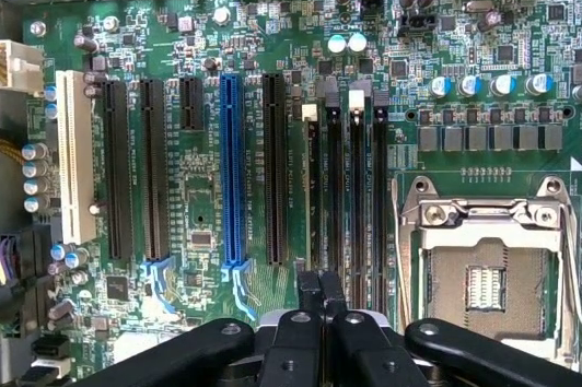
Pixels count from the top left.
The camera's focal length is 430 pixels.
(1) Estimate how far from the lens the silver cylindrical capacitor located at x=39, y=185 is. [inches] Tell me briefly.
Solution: About 8.8 inches.
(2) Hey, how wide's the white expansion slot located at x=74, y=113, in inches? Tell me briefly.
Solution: The white expansion slot located at x=74, y=113: about 0.6 inches.
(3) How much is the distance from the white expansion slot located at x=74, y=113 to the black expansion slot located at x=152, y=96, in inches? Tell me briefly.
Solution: Approximately 1.6 inches.
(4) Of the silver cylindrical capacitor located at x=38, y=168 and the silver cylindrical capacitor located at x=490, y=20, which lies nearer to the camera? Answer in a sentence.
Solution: The nearer one is the silver cylindrical capacitor located at x=490, y=20.
